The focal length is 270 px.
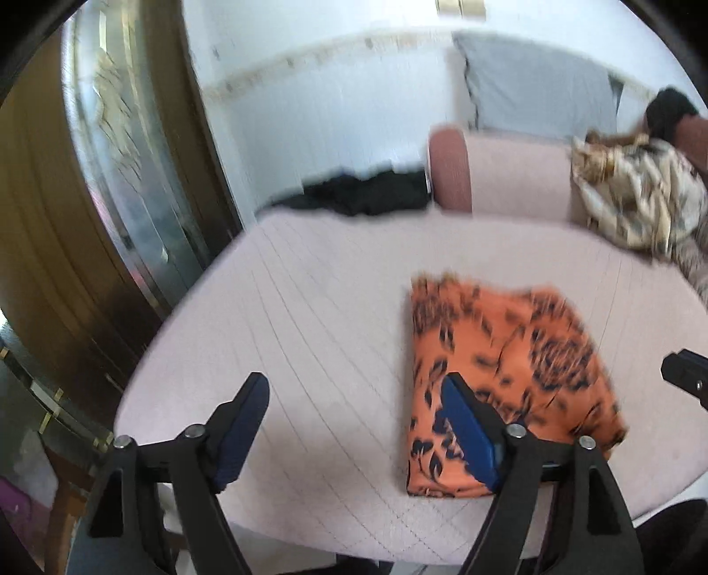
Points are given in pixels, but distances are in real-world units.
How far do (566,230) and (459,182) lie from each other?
1.070 feet

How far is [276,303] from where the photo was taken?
47.0cm

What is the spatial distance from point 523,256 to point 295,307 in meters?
0.459

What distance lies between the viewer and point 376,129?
2.677 ft

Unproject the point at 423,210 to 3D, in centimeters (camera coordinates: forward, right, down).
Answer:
(63.6, 17.6, -23.3)

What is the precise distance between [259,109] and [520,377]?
45.08 inches

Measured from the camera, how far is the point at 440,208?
673 mm

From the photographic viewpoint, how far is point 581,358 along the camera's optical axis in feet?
0.677

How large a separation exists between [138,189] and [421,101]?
96.1cm

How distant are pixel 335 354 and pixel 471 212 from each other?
544 mm

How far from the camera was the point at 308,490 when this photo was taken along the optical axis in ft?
0.739

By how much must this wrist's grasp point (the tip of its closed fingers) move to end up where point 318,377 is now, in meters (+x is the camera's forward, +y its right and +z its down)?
(0.205, -0.043, 0.060)

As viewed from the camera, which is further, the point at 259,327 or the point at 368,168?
the point at 368,168

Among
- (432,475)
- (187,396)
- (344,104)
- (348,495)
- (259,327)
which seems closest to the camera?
(432,475)

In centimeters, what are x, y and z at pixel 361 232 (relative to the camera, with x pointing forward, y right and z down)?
(60.7, 1.9, -16.2)

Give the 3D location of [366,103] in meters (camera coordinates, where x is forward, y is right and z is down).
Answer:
(0.754, 0.047, -0.695)

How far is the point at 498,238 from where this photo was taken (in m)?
0.535

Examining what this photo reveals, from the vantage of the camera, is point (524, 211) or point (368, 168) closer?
point (524, 211)

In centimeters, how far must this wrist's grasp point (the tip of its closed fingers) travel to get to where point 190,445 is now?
8.4

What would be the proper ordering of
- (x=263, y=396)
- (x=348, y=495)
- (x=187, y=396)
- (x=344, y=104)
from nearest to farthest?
(x=263, y=396) → (x=348, y=495) → (x=187, y=396) → (x=344, y=104)

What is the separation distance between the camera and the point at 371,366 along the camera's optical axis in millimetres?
338

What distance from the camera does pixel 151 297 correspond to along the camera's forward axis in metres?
0.686

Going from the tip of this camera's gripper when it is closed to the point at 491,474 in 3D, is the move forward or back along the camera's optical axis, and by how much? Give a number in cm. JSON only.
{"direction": "back", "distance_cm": 7.1}

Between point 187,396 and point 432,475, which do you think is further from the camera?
point 187,396

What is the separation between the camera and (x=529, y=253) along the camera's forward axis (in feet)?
1.561

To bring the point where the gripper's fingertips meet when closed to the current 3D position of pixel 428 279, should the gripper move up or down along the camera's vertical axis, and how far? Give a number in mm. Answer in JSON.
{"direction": "up", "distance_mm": 68}

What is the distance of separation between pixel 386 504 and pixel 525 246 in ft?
1.816
